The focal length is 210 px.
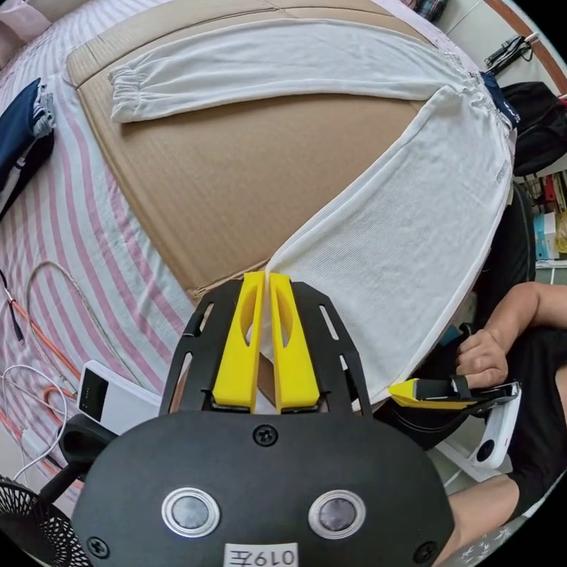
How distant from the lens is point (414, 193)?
1.068 ft

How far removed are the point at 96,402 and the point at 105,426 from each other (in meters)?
0.048

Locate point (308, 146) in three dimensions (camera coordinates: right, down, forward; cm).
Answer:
(4.5, -21.7, 28.9)

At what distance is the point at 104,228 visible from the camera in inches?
9.32

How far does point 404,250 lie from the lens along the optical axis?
0.319 metres

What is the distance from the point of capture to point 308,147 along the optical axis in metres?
0.289

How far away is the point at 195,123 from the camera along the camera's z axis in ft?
0.820

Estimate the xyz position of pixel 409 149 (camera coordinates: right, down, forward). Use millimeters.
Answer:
(260, -260, 322)

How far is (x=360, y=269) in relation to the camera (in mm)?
295

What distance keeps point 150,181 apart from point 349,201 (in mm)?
297

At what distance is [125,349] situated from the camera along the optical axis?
0.829 ft

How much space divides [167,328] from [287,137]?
34.6cm

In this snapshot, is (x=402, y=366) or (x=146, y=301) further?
(x=402, y=366)

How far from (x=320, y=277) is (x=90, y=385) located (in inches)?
15.54

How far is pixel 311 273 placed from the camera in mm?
276

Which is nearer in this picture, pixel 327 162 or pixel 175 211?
pixel 175 211

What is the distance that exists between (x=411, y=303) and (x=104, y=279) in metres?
0.503

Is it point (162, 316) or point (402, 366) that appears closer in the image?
point (162, 316)

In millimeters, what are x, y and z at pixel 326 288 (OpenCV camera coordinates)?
(58, 7, 280)

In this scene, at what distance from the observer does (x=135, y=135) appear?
22.9cm

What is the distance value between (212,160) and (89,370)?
378mm
